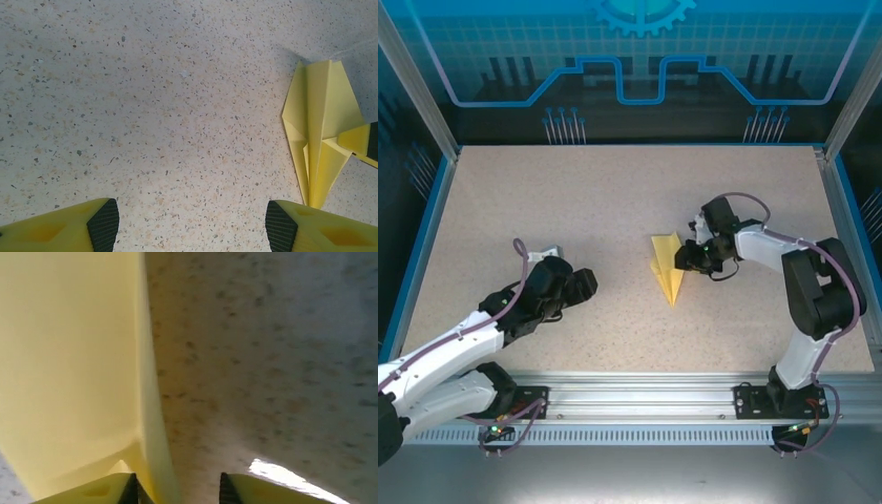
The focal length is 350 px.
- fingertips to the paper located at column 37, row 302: 4 inches
